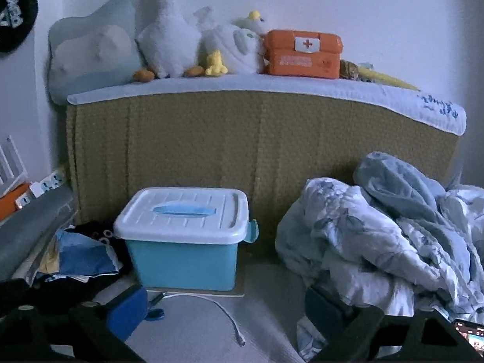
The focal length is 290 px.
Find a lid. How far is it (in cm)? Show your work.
Location: (171, 215)
Edge pixels: (121, 212), (248, 217)
Span in pixels = √((248 - 121)² + (217 - 212)²) = 127 px
Physical span ≈ 26.1 cm
Depth = focal length × physical span / span in pixels = 290 × 26.1 / 127 = 59.6 cm
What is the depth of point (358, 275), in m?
0.42
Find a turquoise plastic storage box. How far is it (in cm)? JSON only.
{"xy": [182, 236], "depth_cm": 52.1}
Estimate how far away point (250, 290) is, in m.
0.62
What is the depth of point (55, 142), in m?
0.81
